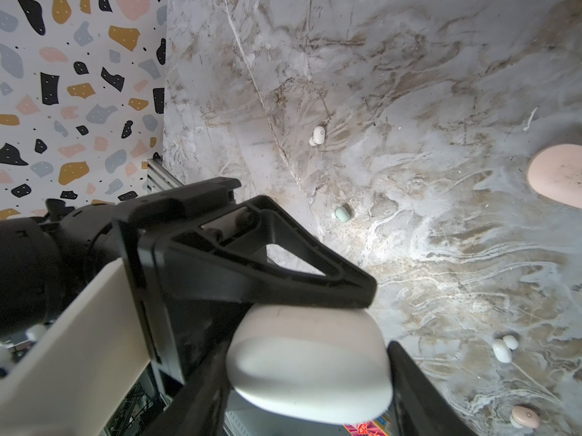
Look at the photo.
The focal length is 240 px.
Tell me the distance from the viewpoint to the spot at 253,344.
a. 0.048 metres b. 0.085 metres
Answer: b
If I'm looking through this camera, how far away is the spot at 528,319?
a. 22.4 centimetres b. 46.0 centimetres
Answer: a
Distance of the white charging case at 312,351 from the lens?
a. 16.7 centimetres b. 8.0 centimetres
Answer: b
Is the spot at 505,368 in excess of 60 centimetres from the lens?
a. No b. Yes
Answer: a
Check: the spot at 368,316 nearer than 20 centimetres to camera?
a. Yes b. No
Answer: a
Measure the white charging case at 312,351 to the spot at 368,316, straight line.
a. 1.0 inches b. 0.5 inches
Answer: a
